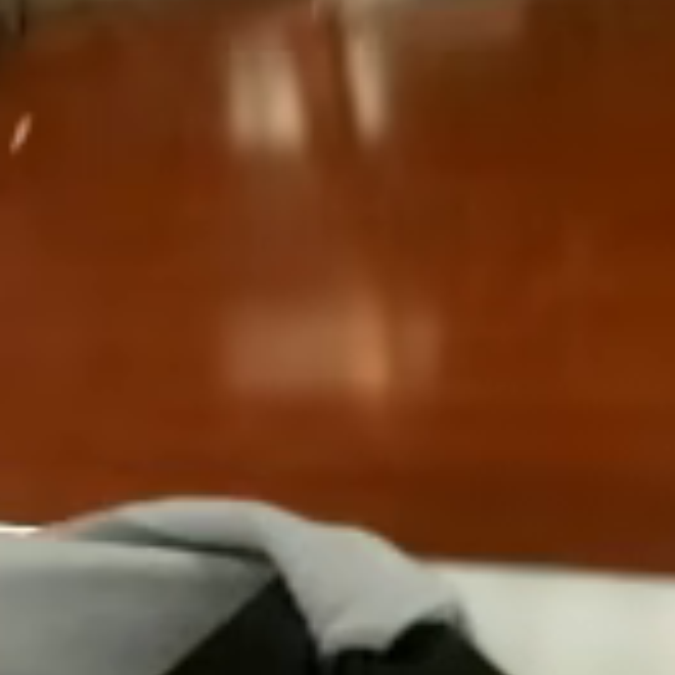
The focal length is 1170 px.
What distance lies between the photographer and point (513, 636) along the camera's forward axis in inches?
31.31

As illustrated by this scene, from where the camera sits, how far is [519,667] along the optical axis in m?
0.78

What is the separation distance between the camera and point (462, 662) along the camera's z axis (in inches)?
5.79

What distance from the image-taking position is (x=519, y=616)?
80.1 centimetres

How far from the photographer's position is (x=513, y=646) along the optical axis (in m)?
0.79
